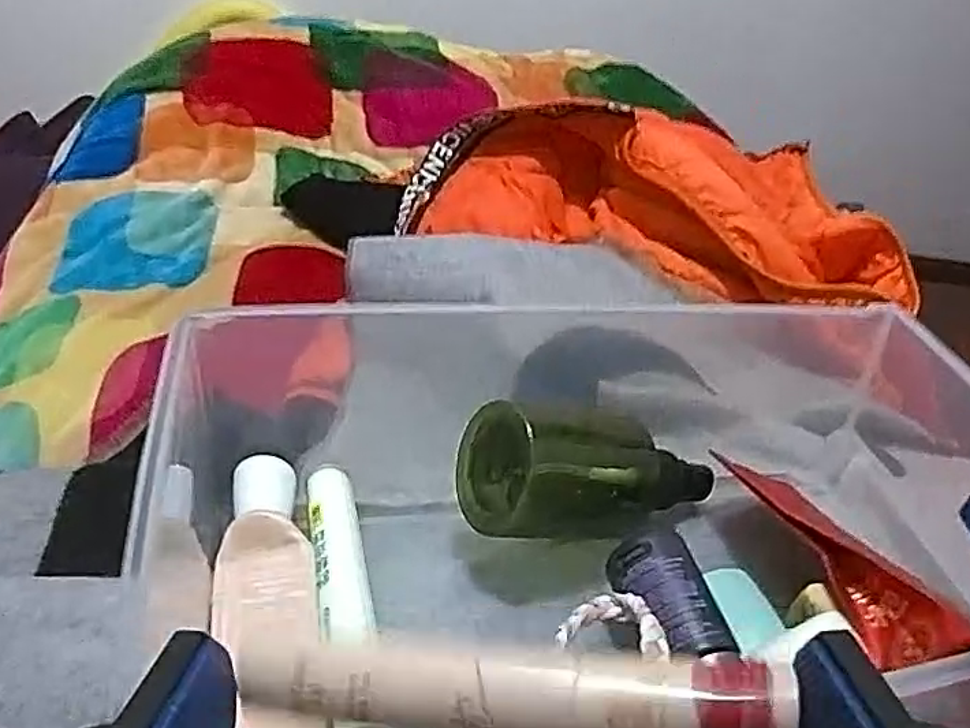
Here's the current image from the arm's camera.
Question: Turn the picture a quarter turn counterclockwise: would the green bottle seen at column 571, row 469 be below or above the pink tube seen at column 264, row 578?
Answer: above

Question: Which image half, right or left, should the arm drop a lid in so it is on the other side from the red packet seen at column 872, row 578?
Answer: left

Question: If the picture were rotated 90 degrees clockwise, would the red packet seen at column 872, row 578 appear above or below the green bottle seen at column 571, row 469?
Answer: below

